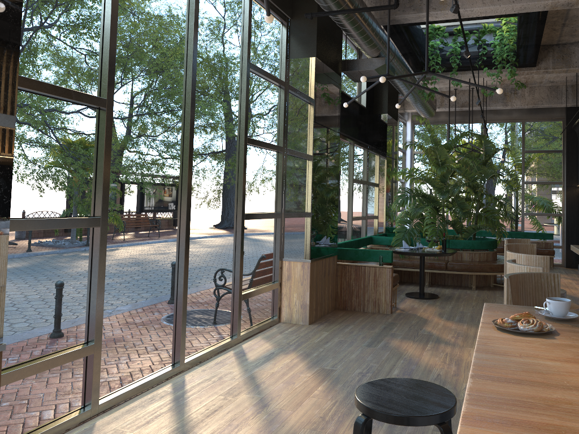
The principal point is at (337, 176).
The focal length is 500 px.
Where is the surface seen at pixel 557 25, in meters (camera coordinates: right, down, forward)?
(3.57, -2.46, 8.14)

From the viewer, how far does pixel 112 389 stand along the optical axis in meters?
3.62

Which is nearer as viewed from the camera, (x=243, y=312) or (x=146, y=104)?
(x=146, y=104)

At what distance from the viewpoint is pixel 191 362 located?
14.5 ft

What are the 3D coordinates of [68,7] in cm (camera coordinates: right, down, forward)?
(-173, -109, 322)

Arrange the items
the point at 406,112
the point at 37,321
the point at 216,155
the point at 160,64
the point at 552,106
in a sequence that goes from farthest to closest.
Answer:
1. the point at 406,112
2. the point at 552,106
3. the point at 216,155
4. the point at 160,64
5. the point at 37,321

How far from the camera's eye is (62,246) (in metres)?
3.19

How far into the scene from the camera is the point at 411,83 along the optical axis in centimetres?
541

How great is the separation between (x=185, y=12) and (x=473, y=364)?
3992mm

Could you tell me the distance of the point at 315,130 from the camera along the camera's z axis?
6.22 metres

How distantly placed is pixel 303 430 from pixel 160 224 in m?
1.95

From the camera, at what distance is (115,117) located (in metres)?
3.62

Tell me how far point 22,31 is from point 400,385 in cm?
283

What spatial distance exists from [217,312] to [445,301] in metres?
4.03

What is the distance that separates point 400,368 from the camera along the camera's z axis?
14.9ft

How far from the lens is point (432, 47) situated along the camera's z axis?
8.99m

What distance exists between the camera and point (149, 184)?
156 inches

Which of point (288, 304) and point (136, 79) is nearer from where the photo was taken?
point (136, 79)

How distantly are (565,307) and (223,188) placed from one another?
3.71 meters

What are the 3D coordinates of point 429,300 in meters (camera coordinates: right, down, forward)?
(1.42, 1.92, 7.75)

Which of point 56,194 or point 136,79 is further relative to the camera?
point 136,79

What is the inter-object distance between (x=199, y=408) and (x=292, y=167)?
3222 mm

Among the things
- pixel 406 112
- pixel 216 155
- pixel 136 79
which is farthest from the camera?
pixel 406 112
